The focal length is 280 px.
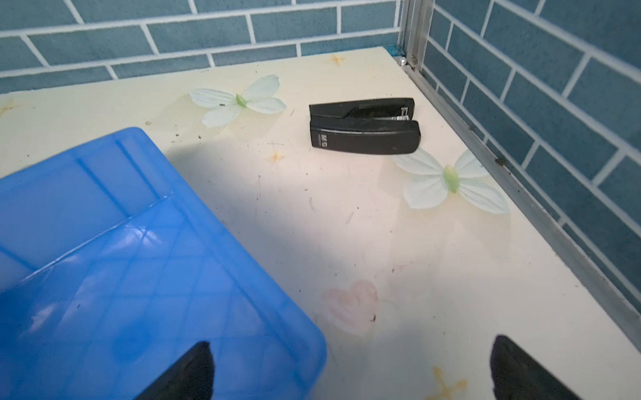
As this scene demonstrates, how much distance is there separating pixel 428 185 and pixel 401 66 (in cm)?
23.0

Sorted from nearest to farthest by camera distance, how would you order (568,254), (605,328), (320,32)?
(605,328), (568,254), (320,32)

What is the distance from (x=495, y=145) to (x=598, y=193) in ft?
0.397

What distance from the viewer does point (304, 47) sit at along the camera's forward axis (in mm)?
411

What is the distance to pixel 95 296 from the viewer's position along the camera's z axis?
7.49 inches

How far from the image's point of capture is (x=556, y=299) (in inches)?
6.78

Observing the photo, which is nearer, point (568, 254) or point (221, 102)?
point (568, 254)

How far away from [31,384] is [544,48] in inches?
16.50

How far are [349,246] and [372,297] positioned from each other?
0.038 metres

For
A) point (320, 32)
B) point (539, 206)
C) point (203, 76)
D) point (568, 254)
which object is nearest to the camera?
point (568, 254)

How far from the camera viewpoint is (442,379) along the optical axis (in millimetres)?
151

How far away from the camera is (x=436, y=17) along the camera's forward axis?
0.374 m

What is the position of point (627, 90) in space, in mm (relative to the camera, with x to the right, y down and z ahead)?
(219, -74, 177)

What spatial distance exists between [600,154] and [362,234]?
20.2 centimetres

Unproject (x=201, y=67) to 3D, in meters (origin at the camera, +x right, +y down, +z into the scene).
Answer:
(-0.166, -0.176, 0.402)

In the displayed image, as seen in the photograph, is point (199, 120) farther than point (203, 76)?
No

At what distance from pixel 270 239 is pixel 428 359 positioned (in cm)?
12.5

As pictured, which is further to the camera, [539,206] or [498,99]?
[498,99]

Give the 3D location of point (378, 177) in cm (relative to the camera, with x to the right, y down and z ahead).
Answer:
(5.3, -1.9, 24.5)

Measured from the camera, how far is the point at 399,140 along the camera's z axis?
0.247 meters

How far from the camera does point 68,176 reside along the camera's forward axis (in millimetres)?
179

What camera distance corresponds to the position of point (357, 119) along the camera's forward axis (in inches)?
9.95

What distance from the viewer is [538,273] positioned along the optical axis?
0.183 m
